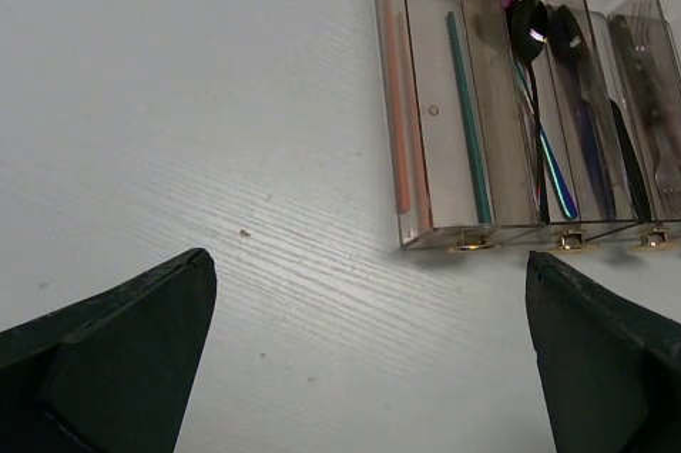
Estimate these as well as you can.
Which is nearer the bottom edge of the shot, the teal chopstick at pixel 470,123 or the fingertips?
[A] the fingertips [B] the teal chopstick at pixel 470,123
A
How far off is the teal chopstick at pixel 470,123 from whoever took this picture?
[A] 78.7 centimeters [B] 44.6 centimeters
B
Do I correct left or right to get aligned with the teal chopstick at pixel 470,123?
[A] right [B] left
A
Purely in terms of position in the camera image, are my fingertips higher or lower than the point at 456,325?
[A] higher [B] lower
A
